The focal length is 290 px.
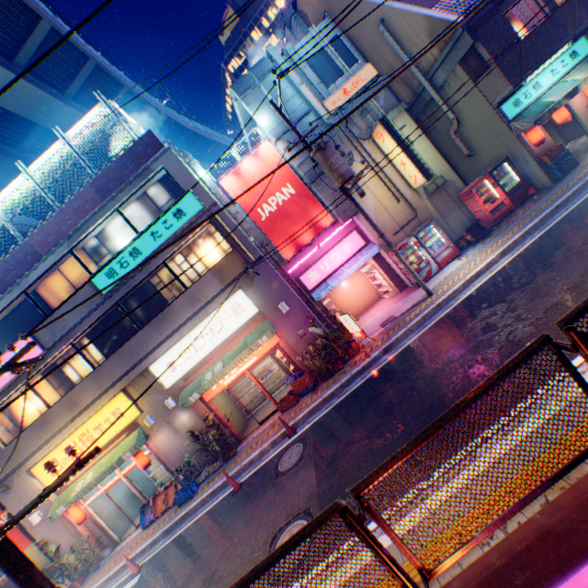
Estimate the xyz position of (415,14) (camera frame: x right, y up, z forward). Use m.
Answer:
(5.06, 11.63, 12.22)

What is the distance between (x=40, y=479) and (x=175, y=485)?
244 inches

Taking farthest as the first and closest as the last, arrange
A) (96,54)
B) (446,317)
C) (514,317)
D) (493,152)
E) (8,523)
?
(96,54)
(493,152)
(446,317)
(514,317)
(8,523)

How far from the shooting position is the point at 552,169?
1244 centimetres

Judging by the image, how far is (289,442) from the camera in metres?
10.5

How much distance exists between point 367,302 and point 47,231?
1586cm

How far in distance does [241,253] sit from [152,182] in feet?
17.5

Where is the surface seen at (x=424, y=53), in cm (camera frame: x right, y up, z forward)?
(176, 323, 395)

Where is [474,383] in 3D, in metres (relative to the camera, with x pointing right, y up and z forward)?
(4.01, -1.99, 6.52)

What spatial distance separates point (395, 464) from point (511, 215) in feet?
47.5

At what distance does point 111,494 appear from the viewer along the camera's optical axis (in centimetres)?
1516

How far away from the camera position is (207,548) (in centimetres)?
859

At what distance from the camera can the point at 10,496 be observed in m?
13.3

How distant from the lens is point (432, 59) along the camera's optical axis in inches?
513

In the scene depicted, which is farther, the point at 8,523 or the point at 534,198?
the point at 534,198

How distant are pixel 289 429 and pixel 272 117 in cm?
1353

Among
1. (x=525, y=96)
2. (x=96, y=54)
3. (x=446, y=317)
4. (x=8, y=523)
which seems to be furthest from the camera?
(x=96, y=54)

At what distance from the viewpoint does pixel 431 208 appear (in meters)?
14.3

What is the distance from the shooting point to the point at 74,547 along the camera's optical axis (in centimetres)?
1343

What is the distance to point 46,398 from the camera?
44.8ft

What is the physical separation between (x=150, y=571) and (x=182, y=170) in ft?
48.6

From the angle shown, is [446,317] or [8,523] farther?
[446,317]

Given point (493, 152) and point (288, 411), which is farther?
point (493, 152)
